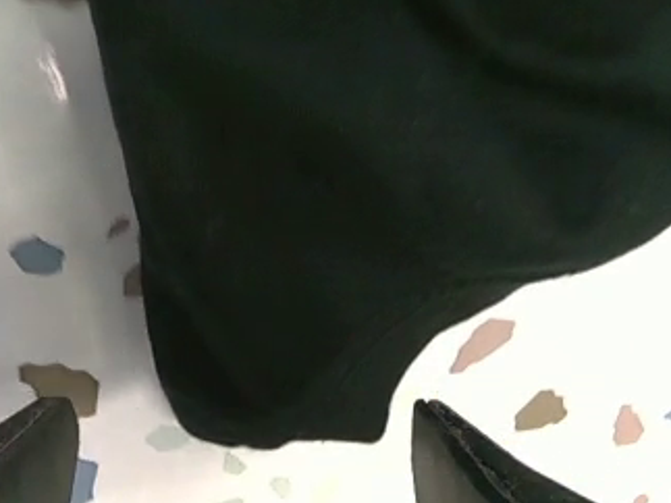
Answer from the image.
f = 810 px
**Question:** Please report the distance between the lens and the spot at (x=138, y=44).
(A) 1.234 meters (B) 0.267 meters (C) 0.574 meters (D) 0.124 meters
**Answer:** (D) 0.124 meters

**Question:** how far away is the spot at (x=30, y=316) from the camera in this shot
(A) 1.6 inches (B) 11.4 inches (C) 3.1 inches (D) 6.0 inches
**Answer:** (D) 6.0 inches

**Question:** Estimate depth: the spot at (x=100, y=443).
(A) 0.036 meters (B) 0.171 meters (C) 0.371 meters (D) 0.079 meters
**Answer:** (B) 0.171 meters

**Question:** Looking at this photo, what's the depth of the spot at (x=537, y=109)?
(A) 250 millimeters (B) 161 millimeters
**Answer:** (B) 161 millimeters

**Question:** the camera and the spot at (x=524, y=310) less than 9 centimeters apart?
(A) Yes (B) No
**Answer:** (B) No

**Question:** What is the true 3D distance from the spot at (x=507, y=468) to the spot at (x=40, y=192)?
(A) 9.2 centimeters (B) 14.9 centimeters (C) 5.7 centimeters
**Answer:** (A) 9.2 centimeters

